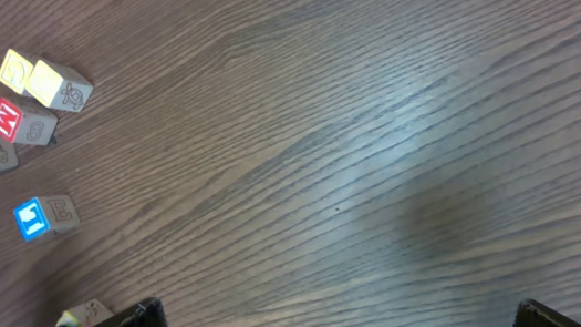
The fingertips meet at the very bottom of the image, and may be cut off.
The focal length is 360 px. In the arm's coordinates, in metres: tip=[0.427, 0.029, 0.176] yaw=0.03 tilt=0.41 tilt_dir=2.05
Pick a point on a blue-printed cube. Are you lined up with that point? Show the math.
Blue-printed cube: at (47, 214)
Spot straight below the gripper: (384, 219)
Gap right in the image ≈ -0.288 m
Gap up in the image ≈ -0.002 m
Image right, in the arm's axes = (cos(yaw), sin(yaw)) = (cos(0.03), sin(0.03)) = (1.000, 0.030)
Image up, in the arm's axes = (-sin(yaw), cos(yaw)) = (-0.030, 1.000)
Move = gap right × image right + gap up × image up = -0.288 × (1.000, 0.030) + (-0.002) × (-0.030, 1.000) = (-0.288, -0.011) m
Target = tip + move = (0.427, 0.029) + (-0.288, -0.011) = (0.139, 0.018) m
Distance to move = √((-0.288)² + (-0.011)²) = 0.288 m
Lined up (within 0.02 m)? 0.288 ≥ 0.02, so no
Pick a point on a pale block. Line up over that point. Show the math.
Pale block: at (20, 61)
Spot straight below the gripper: (384, 219)
Gap right in the image ≈ -0.306 m
Gap up in the image ≈ 0.128 m
Image right, in the arm's axes = (cos(yaw), sin(yaw)) = (cos(0.03), sin(0.03)) = (1.000, 0.030)
Image up, in the arm's axes = (-sin(yaw), cos(yaw)) = (-0.030, 1.000)
Move = gap right × image right + gap up × image up = -0.306 × (1.000, 0.030) + 0.128 × (-0.030, 1.000) = (-0.310, 0.119) m
Target = tip + move = (0.427, 0.029) + (-0.310, 0.119) = (0.117, 0.148) m
Distance to move = √((-0.310)² + 0.119²) = 0.332 m
Lined up already (within 0.02 m)? 0.332 ≥ 0.02, so no
